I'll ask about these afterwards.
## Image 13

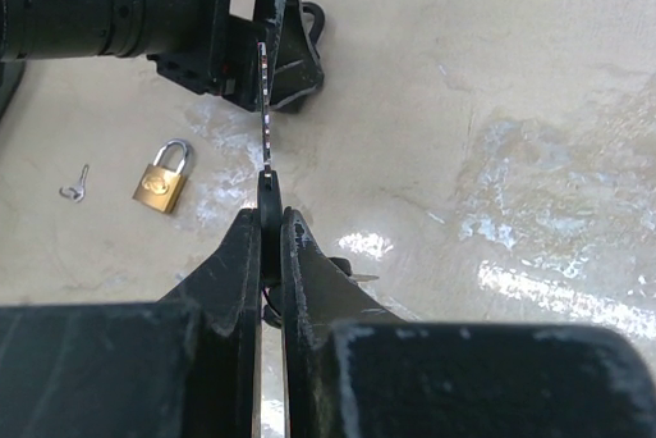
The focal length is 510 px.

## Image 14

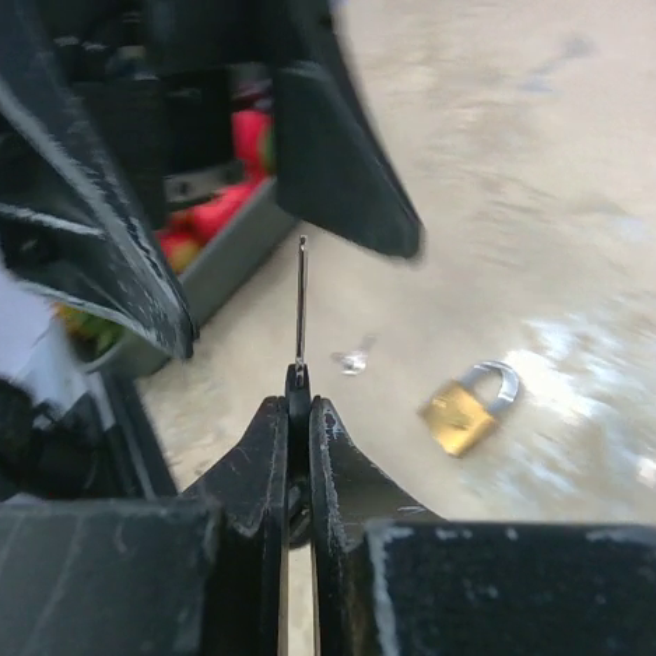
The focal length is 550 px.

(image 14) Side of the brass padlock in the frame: right.
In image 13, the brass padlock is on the left.
